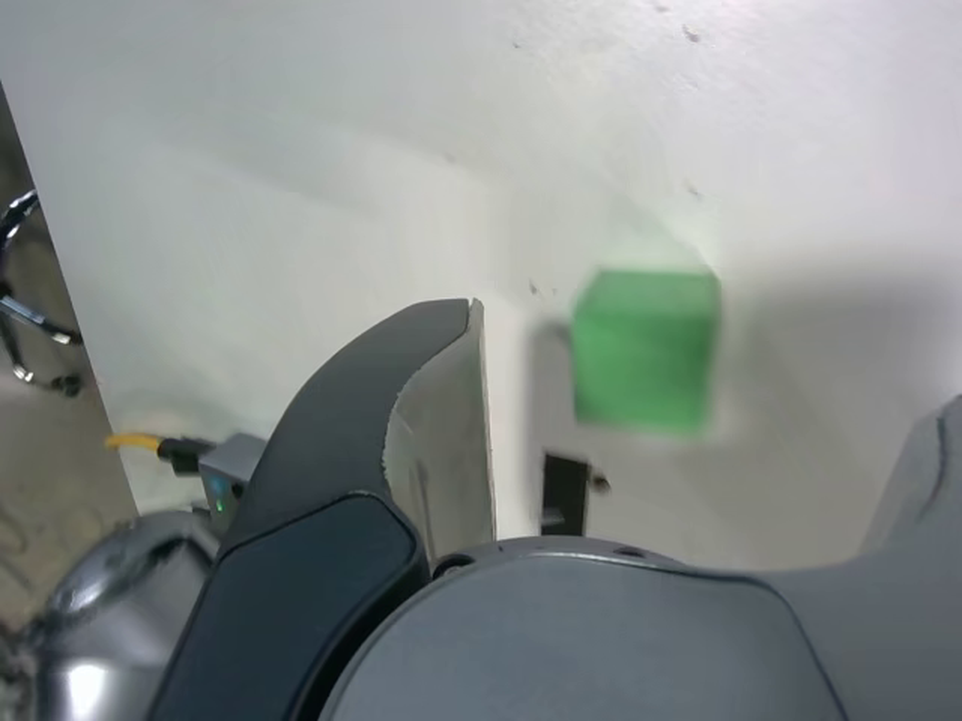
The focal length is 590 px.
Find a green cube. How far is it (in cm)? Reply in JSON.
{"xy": [648, 353], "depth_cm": 17.1}
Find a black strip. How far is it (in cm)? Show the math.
Pixel: (565, 493)
Opposite edges: (543, 493), (584, 497)
Size in the image = sqrt((584 - 543)^2 + (497 - 493)^2) = 41 px
True size: about 1.8 cm
Depth = focal length * true size / size in the image = 590 * 1.8 / 41 = 25.9 cm
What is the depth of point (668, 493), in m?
0.236
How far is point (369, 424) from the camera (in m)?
0.083
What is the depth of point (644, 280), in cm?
19.3
